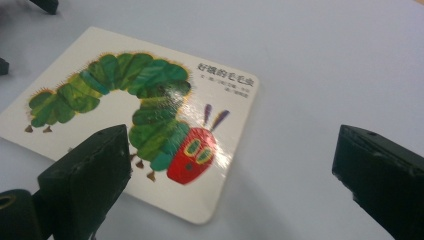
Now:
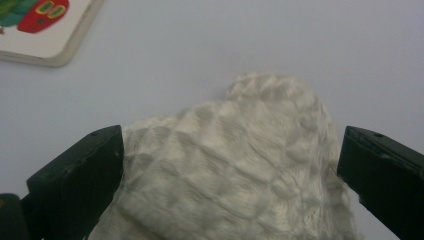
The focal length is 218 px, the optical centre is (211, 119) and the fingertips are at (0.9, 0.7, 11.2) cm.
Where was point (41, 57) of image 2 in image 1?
[190, 220]
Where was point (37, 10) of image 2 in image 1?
[185, 151]
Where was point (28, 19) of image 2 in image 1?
[177, 162]
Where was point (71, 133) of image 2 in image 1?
out of view
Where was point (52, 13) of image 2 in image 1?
[200, 157]
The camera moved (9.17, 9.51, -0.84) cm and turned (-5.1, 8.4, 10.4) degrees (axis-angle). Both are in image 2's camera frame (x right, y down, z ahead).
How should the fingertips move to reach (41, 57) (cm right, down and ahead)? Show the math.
Match in image 1: (190, 220)
Lens distortion: small
Without the rotation = (190, 220) rotated by (5.1, -8.4, -10.4) degrees = (175, 204)
Parallax in y = 204 - 57 = 147 px
Pixels from centre = 204 - 119 = 85 px
Depth = (focal length * move down - pixels from centre * move ahead) / parallax = (218 * 9.51 - 85 * (-0.84)) / 147 = (2073.18 - (-71.4)) / 147 = 2144.58 / 147 = 14.6 cm
Right of the camera = (x - centre x) * depth / focal length = (41 - 211) * 14.6 / 218 = -11.4 cm
Down from the camera = (y - centre y) * depth / focal length = (57 - 119) * 14.6 / 218 = -4.2 cm
Offset = (right, down, depth) - fingertips = (-11.4, -4.2, 14.6) - (0.9, 0.7, 11.2) = (-12.3, -4.9, 3.4) cm
Between the fingers? no
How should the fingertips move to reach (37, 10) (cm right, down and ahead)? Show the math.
Match in image 1: (185, 151)
Lens distortion: small
Without the rotation = (185, 151) rotated by (5.1, -8.4, -10.4) degrees = (157, 139)
Parallax in y = 139 - 10 = 129 px
Pixels from centre = 139 - 119 = 20 px
Depth = (focal length * move down - pixels from centre * move ahead) / parallax = (218 * 9.51 - 20 * (-0.84)) / 129 = (2073.18 - (-16.8)) / 129 = 2089.98 / 129 = 16.2 cm
Right of the camera: about -13.1 cm
Down from the camera: about -8.2 cm
Offset = (right, down, depth) - fingertips = (-13.1, -8.2, 16.2) - (0.9, 0.7, 11.2) = (-14.0, -8.9, 5.0) cm
Between the fingers? no
